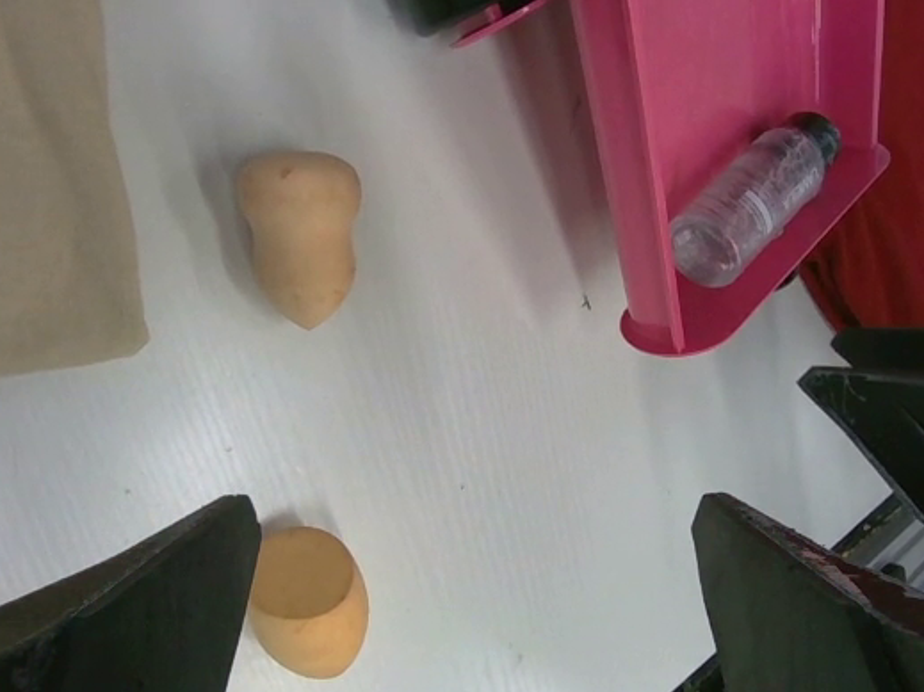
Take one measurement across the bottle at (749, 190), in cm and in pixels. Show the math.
True size: about 3.2 cm
Edge pixels: (728, 169), (784, 226)
Size in pixels = sqrt((784 - 728)^2 + (226 - 169)^2) = 80 px
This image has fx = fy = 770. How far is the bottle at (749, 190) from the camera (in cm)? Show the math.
Distance = focal length * true size / size in pixels = 770 * 3.2 / 80 = 30.8 cm
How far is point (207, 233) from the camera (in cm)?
24.8
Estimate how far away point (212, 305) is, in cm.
25.1
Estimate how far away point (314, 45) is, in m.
0.263
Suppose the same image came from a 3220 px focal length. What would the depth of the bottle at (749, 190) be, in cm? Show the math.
Distance = focal length * true size / size in pixels = 3220 * 3.2 / 80 = 128.8 cm
